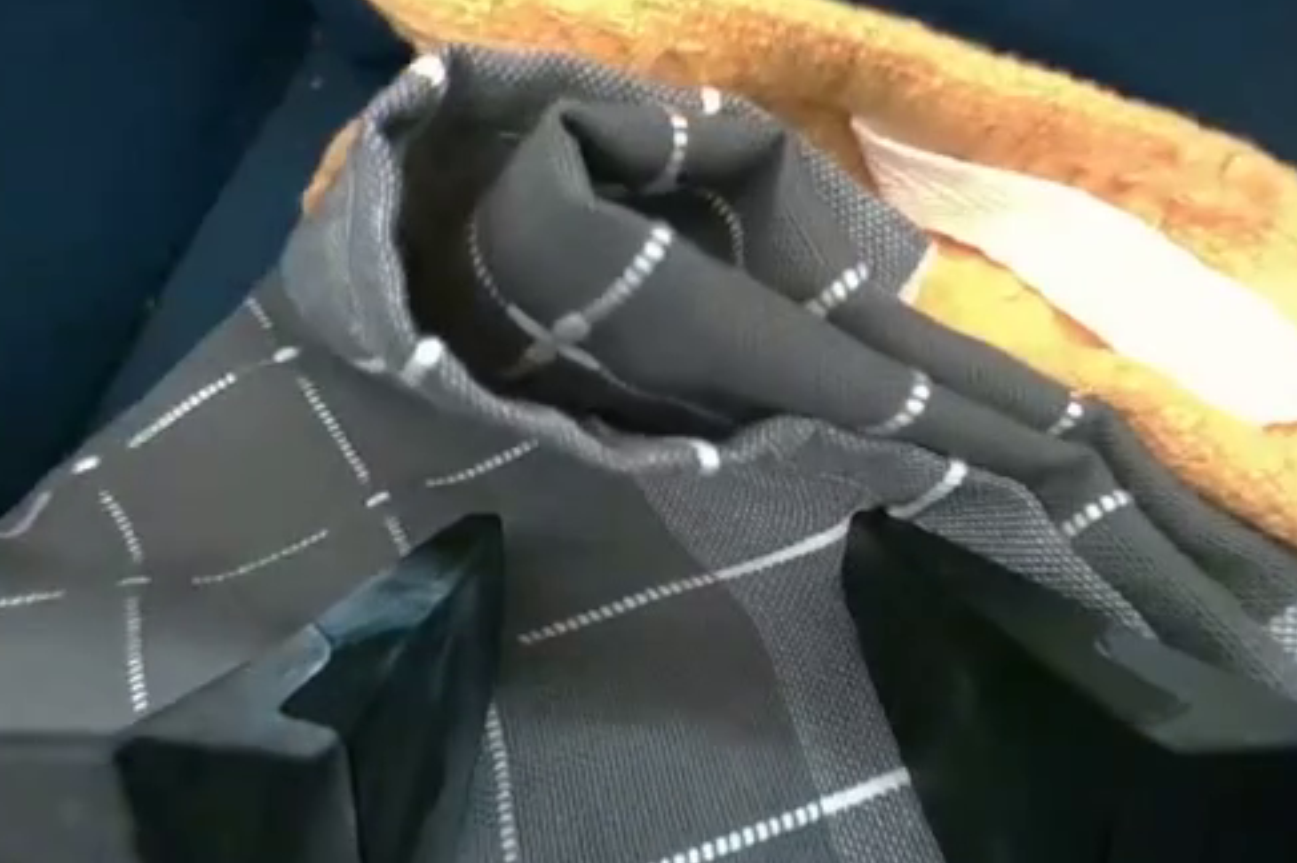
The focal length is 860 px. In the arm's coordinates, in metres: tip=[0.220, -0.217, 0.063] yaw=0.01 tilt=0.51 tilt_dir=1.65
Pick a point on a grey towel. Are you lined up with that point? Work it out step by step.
Grey towel: pixel (629, 472)
Going straight down, the gripper lands at: (678, 560)
Offset right in the picture ≈ -0.006 m
Offset up in the picture ≈ 0.012 m
Picture right, in the arm's axes = (cos(yaw), sin(yaw)) = (cos(0.01), sin(0.01)) = (1.000, 0.010)
Picture up, in the arm's axes = (-sin(yaw), cos(yaw)) = (-0.010, 1.000)
Move = offset right × picture right + offset up × picture up = -0.006 × (1.000, 0.010) + 0.012 × (-0.010, 1.000) = (-0.006, 0.012) m
Target = tip + move = (0.220, -0.217) + (-0.006, 0.012) = (0.214, -0.205) m
Distance to move = √((-0.006)² + 0.012²) = 0.013 m
Lined up (within 0.02 m)? 0.013 < 0.02, so yes
